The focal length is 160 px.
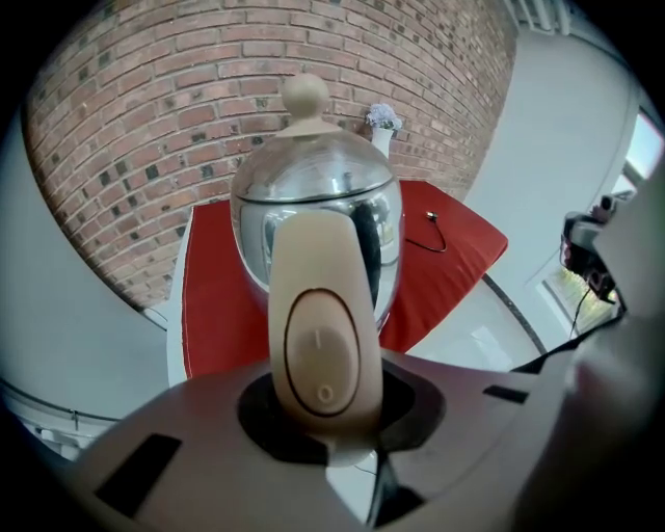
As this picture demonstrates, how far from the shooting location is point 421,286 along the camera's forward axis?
0.950 feet

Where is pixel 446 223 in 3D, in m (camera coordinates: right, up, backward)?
(0.403, 0.152, -0.484)

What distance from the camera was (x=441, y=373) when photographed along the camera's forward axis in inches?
2.18

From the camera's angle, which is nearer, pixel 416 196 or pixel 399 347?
pixel 399 347

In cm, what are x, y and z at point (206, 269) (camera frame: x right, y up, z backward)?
(-25.7, -0.7, -26.4)

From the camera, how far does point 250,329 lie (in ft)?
0.675

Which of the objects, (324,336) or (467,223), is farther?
(467,223)

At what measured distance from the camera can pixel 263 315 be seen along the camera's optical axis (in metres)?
0.223

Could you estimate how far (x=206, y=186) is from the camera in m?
0.397

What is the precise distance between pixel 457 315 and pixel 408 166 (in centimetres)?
116.1

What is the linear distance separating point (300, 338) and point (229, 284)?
25.9cm

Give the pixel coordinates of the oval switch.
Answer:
(322, 322)

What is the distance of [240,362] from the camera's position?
0.174 metres

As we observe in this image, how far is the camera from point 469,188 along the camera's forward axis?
1238 millimetres

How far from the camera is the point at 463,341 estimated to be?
35.79 inches

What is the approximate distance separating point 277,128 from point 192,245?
1.407 ft

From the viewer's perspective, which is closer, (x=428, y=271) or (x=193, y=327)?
(x=193, y=327)

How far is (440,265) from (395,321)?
20.6 cm
